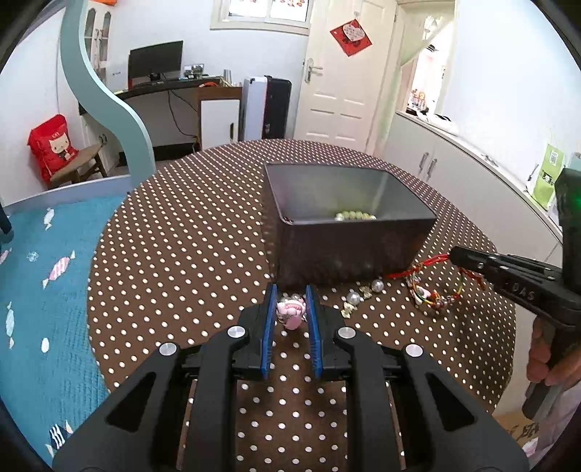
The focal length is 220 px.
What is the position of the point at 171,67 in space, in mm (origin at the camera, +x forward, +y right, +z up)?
(1289, -1007, 1410)

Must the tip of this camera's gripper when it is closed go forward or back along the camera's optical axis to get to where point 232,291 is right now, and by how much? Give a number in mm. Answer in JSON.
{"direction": "forward", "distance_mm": 40}

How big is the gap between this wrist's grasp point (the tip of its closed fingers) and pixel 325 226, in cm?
4.5

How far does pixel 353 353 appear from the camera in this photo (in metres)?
0.066

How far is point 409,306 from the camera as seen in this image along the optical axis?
0.177 meters

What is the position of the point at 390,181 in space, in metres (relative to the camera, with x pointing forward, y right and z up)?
(0.228, 0.112, 0.059)

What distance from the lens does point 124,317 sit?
0.428 ft

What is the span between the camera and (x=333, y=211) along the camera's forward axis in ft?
0.817

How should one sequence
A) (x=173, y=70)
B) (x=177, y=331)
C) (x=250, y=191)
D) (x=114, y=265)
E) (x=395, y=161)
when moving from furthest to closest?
(x=173, y=70) > (x=395, y=161) > (x=250, y=191) > (x=114, y=265) > (x=177, y=331)

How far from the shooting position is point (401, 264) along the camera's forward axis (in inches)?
7.62

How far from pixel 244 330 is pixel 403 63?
259.1 cm

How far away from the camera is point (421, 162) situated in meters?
0.997

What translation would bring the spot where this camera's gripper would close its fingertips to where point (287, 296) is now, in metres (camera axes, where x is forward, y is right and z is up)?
(0.045, -0.002, -0.015)

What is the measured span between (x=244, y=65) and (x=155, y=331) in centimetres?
211.4

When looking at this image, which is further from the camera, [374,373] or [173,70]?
[173,70]

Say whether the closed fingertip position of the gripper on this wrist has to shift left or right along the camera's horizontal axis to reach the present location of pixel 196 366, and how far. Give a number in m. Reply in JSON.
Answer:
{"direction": "left", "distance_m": 0.032}

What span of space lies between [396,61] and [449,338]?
2.534 metres

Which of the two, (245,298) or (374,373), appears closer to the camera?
(374,373)

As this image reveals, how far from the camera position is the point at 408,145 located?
1061mm

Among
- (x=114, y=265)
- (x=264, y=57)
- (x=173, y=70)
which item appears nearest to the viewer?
(x=114, y=265)

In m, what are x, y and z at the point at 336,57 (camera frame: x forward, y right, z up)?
(1.533, 0.416, 1.612)

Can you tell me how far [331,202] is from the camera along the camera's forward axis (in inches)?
9.46

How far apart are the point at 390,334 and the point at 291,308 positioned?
98 millimetres

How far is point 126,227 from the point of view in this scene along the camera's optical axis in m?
0.202

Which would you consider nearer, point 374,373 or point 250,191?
point 374,373

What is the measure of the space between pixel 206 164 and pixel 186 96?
1.882 meters

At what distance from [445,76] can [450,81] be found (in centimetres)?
6.4
